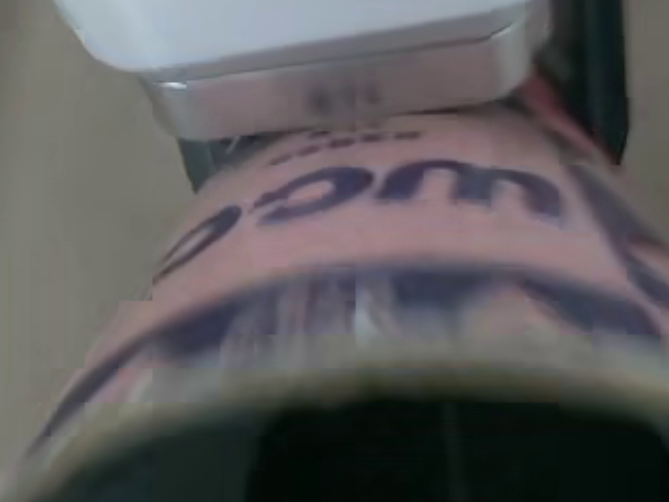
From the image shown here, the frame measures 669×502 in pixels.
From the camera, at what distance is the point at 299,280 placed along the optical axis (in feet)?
0.198

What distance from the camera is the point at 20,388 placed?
7.75 inches

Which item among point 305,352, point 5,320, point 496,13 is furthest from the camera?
point 5,320

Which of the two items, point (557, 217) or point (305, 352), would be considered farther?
point (557, 217)

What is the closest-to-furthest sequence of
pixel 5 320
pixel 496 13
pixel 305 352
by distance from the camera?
pixel 305 352 → pixel 496 13 → pixel 5 320

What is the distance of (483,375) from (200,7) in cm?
3.7

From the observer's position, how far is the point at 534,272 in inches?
2.76

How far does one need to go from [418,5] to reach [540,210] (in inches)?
0.88

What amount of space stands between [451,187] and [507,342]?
20 mm

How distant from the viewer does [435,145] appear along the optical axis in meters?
0.082

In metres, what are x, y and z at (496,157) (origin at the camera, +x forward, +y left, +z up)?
(0.084, -0.017, 0.010)

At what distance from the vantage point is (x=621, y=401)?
6.6cm

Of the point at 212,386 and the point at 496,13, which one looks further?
the point at 496,13

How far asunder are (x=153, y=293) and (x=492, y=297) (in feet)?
0.093

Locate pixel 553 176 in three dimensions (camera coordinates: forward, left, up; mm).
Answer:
(85, -23, 8)

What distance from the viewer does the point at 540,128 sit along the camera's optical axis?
9.5 centimetres

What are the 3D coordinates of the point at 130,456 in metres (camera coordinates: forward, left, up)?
(0.064, 0.015, -0.015)

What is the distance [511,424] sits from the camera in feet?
0.223

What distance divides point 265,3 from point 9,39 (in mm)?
184

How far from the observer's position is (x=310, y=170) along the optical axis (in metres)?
0.075

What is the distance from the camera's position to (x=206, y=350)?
57mm

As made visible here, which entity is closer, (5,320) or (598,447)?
(598,447)
